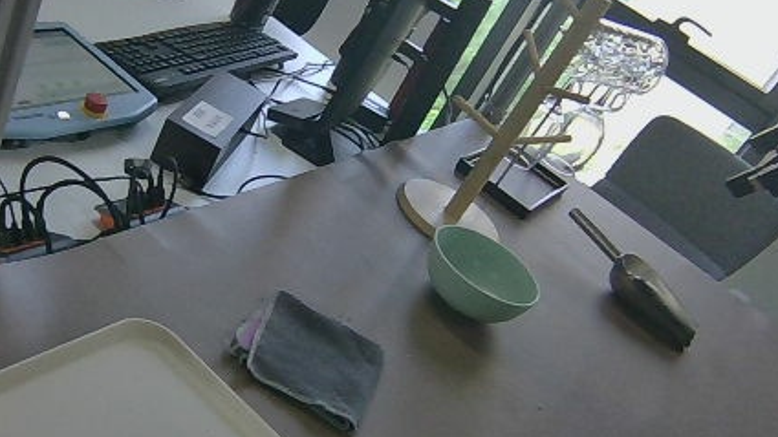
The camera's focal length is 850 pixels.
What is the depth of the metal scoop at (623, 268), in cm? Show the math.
Actual size ≈ 23.3 cm
Opposite edges: (577, 209), (684, 346)
Size in the image = √((684 - 577)² + (346 - 209)²) = 174 px
Depth = focal length · actual size / size in the image = 850 · 23.3 / 174 = 113.8 cm
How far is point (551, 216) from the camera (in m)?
1.311
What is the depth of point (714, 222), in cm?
221.5
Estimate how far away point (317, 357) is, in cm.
76.3
